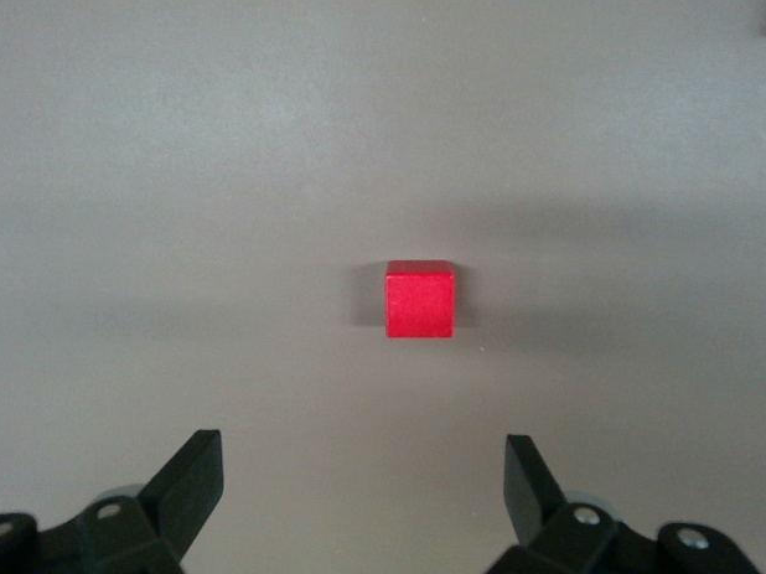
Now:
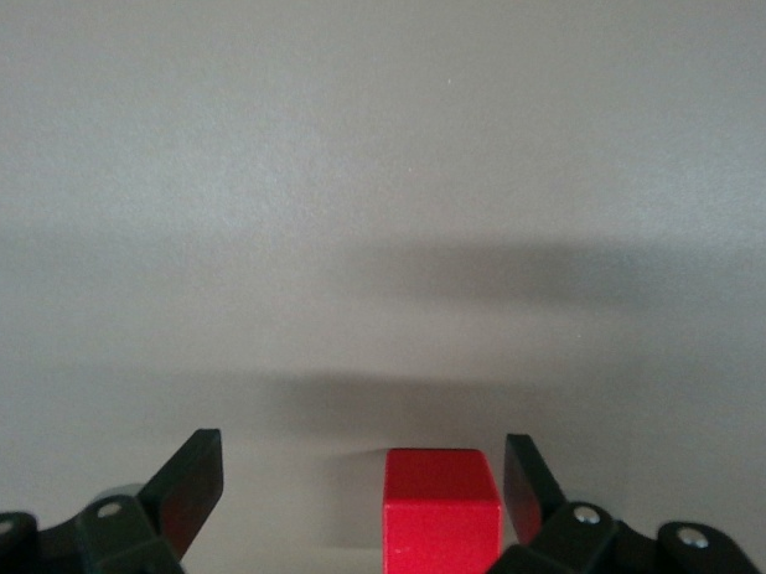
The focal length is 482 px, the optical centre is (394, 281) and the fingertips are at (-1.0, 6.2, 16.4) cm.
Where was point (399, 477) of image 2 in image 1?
[396, 267]
